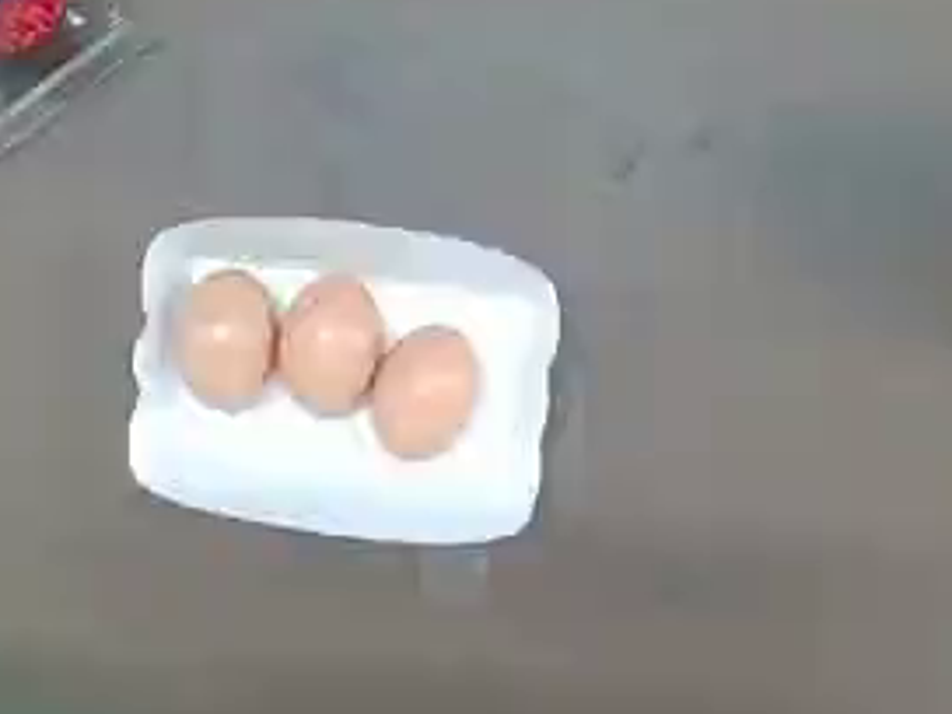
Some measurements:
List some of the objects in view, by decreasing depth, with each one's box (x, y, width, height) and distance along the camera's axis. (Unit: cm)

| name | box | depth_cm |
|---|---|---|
| white plastic object | [130, 217, 430, 329] | 57.6 |
| brown egg | [371, 326, 109, 136] | 54.9 |
| brown egg | [276, 273, 109, 143] | 54.5 |
| brown egg | [172, 270, 104, 143] | 54.1 |

